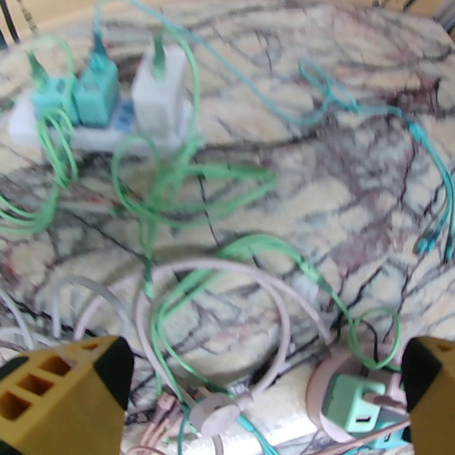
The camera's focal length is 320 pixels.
Does moving the light green plug at (358, 405) leftward, as the camera sees it, eat into the gap between it and the white plug at (160, 94)?
=> Yes.
If someone crossed the white power strip at (95, 137) over to the gripper's opposite side, would it move left or right as seen by the camera?
=> Right.
Which way, right or left in the image, would the light green plug at (358, 405) be shoved if the white plug at (160, 94) were pushed straight into it?
=> Right.
